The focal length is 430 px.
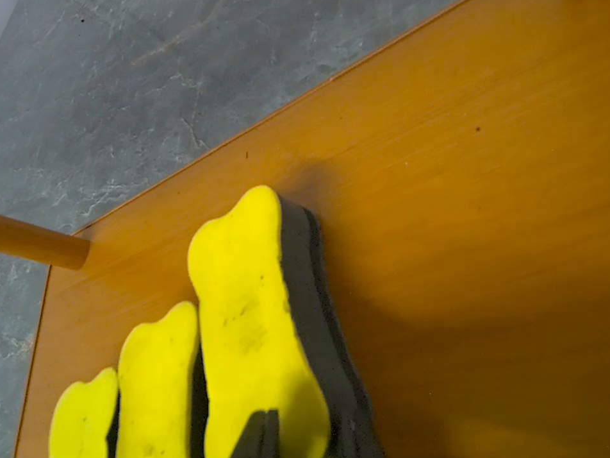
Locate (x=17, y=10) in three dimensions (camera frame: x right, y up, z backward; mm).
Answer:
(-367, 261, -530)

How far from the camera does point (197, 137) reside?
0.209 meters

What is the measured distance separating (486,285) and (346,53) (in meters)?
0.102

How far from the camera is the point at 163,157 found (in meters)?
0.221

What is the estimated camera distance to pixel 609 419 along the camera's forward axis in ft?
0.277

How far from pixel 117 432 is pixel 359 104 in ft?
0.409

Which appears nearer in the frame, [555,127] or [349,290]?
[555,127]

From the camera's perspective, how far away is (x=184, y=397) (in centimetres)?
12.1

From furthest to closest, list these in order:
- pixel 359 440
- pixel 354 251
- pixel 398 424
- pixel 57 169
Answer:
pixel 57 169
pixel 354 251
pixel 398 424
pixel 359 440

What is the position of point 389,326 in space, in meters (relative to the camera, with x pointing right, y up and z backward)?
(0.022, -0.023, -0.116)

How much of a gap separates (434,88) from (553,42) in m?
0.032

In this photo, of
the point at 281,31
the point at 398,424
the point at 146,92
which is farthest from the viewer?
the point at 146,92

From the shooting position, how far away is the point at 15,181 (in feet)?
1.121

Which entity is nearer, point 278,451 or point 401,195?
point 278,451

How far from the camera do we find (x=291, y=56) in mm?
184

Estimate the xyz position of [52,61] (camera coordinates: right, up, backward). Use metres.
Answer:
(-0.230, 0.144, -0.382)

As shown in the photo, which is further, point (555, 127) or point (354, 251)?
point (354, 251)

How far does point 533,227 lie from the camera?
10.2 cm

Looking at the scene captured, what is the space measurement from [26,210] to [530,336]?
33.0cm

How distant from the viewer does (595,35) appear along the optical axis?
4.17 inches

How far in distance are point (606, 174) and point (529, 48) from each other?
0.131 ft

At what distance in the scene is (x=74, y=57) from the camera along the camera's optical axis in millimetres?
351

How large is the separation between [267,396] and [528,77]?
0.100 m
